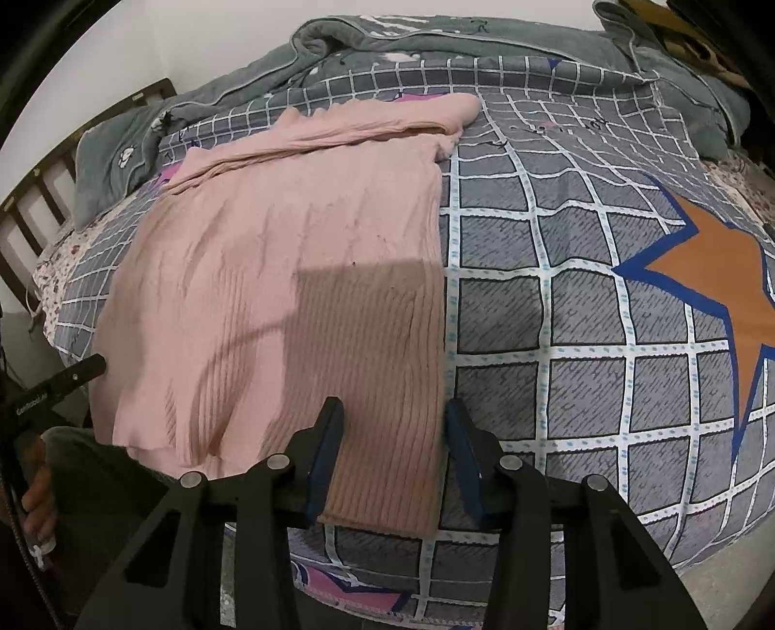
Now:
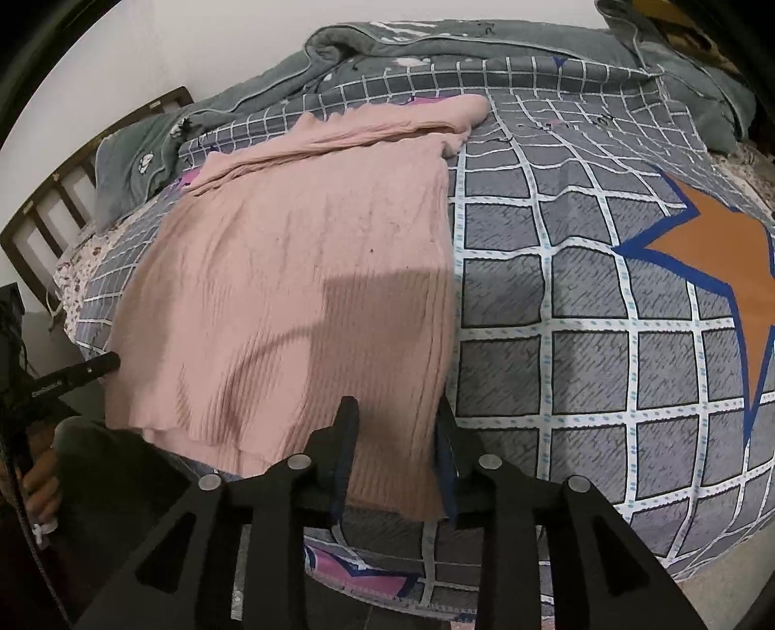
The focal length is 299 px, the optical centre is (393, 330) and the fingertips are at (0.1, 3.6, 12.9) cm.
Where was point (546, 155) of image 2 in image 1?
[543, 163]
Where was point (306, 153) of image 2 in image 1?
[289, 151]
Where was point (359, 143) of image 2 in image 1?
[344, 142]
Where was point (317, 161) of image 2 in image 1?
[301, 160]
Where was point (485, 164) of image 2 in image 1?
[479, 170]
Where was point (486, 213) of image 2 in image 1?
[482, 227]
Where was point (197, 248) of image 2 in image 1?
[176, 249]
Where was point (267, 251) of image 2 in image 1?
[247, 256]
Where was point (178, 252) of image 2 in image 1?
[157, 253]
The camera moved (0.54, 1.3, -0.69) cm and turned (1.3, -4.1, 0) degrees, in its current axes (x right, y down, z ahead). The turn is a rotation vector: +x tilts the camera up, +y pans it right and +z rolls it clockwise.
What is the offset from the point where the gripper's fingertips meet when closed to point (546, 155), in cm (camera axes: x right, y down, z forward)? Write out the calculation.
In image 1: (543, 163)
Lens distortion: too large to triangulate
Estimated depth ≈ 15.9 cm
Right of the camera ≈ 10.4 cm
Down from the camera ≈ -11.9 cm
From the fingertips = (right, down, depth) - fingertips = (10.4, -11.9, 15.9) - (0.1, 3.6, 12.9) = (10.3, -15.5, 3.0) cm
Is that point where the fingertips would close? no
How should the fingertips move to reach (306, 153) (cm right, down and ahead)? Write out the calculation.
In image 1: (289, 151)
Lens distortion: too large to triangulate
Estimated depth ≈ 25.6 cm
Right of the camera ≈ -8.8 cm
Down from the camera ≈ -17.9 cm
From the fingertips = (right, down, depth) - fingertips = (-8.8, -17.9, 25.6) - (0.1, 3.6, 12.9) = (-8.9, -21.5, 12.7) cm
Is that point where the fingertips would close? no
